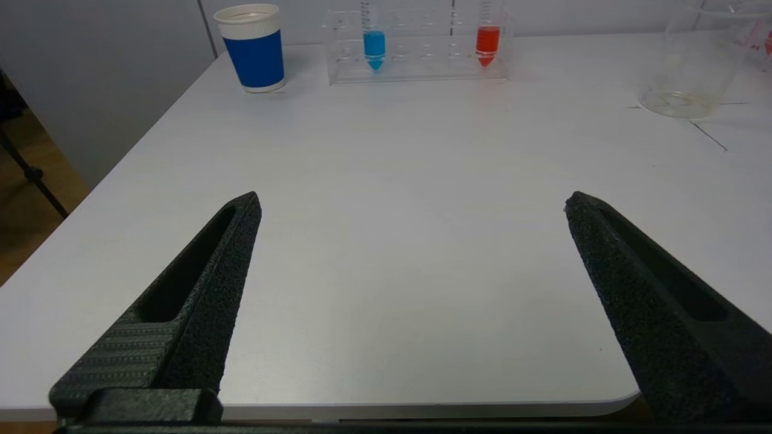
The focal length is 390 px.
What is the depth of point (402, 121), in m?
0.446
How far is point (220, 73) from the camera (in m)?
0.588
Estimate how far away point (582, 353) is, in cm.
22.5
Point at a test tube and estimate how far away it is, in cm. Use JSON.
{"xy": [374, 35], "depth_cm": 50.2}
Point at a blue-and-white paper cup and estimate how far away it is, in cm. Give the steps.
Position in the image: (248, 22)
Edges: (228, 50), (281, 46)
Apparent size = √((281 - 228)² + (50 - 46)²) = 53 px
Physical size ≈ 6.5 cm
Depth = focal length × physical size / apparent size = 390 × 6.5 / 53 = 47.8 cm
